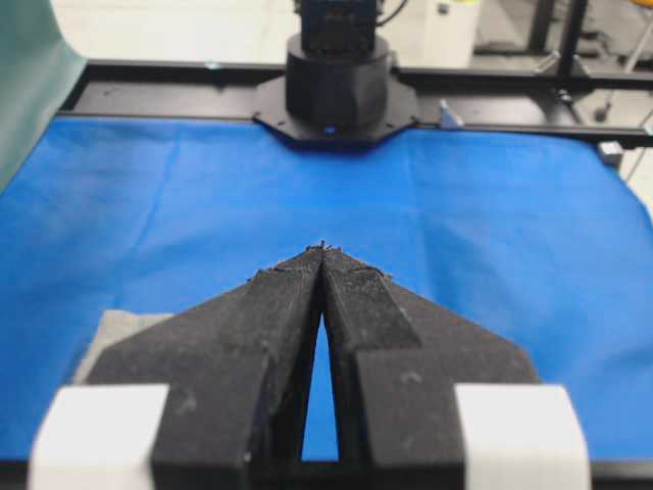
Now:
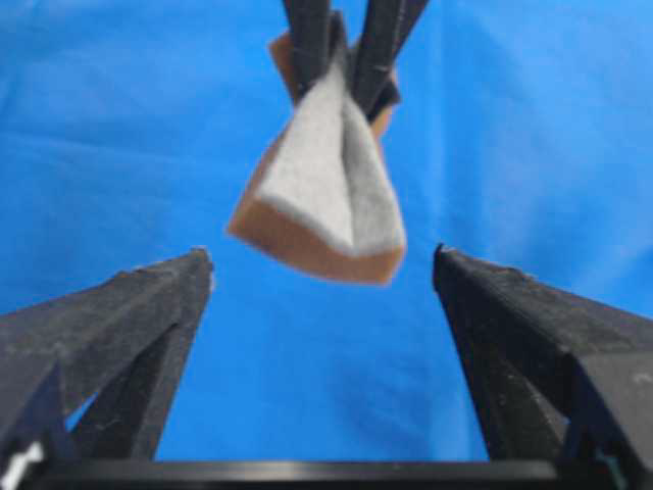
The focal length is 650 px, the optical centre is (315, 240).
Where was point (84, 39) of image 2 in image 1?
[150, 252]
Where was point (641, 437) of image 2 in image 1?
on the gripper
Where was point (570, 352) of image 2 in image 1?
on the gripper
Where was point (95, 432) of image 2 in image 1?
on the gripper
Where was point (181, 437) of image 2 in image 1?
out of view
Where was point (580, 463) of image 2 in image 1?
on the gripper
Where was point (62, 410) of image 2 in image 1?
on the gripper
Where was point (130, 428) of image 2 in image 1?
on the gripper
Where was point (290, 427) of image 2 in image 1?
out of view
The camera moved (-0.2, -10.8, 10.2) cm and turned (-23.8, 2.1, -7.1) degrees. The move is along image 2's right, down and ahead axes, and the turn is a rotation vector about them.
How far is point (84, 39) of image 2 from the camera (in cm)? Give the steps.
In image 1: (150, 252)
Lens distortion: small
Without the rotation = (150, 252) rotated by (23.8, -2.1, 7.1) degrees = (125, -59)
Shift in y = -59 − 39 = -98 px
Pixels from centre = -59 − 240 = -299 px
Depth = (focal length × move down − pixels from centre × move ahead) ÷ shift = (650 × (-10.8) − (-299) × 10.2) ÷ (-98) = (-7020 − (-3049.8)) ÷ (-98) = -3970.2 ÷ (-98) = 40.5 cm
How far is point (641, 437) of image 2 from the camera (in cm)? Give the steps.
In image 1: it moves with the camera, so can't triangulate
Estimated depth ≈ 8.7 cm
